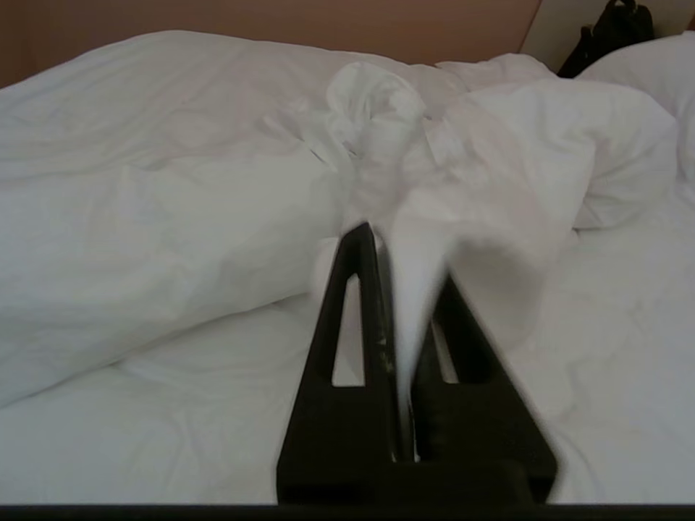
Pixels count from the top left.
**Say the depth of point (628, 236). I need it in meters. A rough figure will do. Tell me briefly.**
The depth of point (628, 236) is 0.91 meters.

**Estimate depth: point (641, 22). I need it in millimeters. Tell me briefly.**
Point (641, 22) has a depth from the camera of 1761 millimeters.

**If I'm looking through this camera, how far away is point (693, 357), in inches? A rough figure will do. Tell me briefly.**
The z-distance from the camera to point (693, 357) is 26 inches.

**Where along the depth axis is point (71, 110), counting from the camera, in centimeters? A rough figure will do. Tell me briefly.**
Point (71, 110) has a depth from the camera of 100 centimeters.

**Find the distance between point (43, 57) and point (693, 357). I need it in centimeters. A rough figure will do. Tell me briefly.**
The distance of point (43, 57) from point (693, 357) is about 293 centimeters.

